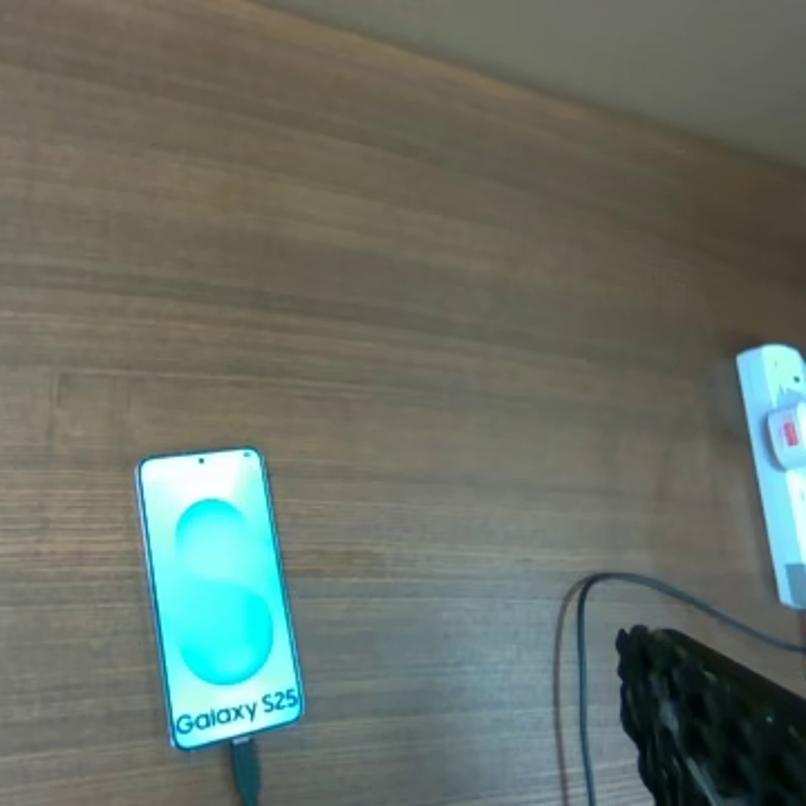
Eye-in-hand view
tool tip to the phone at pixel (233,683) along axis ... 19.4 cm.
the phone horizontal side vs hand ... Left.
